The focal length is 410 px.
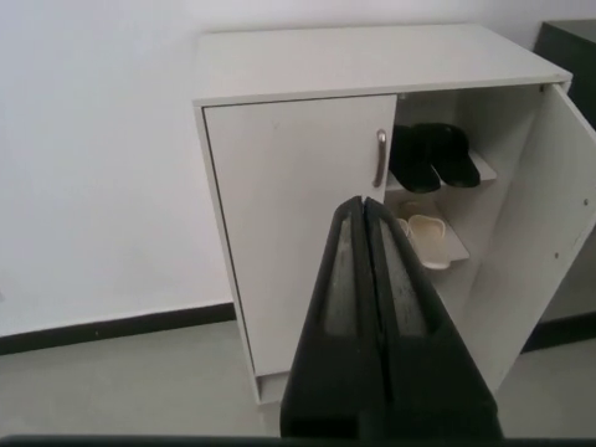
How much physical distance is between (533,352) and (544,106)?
2.911 ft

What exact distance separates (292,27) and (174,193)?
17.59 inches

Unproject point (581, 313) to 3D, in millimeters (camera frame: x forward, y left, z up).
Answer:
(1156, -868, -276)

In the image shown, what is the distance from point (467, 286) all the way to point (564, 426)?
53.9 cm

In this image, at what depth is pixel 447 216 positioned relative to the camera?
101.7cm

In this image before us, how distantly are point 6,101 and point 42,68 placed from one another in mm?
97

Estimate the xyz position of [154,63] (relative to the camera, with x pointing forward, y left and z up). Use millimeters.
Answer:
(775, 264, 296)

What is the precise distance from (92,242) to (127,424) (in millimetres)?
474

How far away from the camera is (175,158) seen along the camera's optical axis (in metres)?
0.903

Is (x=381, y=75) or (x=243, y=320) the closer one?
(x=381, y=75)

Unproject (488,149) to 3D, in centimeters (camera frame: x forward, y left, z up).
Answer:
(82.0, -40.2, 15.6)

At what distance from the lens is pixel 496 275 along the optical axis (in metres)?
0.880

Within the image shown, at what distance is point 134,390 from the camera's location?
1.118 meters

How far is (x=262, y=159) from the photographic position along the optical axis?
0.606m

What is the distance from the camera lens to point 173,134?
869 mm

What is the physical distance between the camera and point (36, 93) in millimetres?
777

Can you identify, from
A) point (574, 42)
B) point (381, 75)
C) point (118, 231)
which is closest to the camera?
point (381, 75)

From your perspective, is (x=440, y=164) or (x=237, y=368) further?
(x=237, y=368)

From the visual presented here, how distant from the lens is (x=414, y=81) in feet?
1.911

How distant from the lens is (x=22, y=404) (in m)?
1.102

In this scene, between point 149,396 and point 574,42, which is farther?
point 149,396

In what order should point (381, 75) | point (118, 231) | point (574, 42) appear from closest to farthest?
1. point (381, 75)
2. point (574, 42)
3. point (118, 231)

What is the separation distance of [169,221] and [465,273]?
731 millimetres
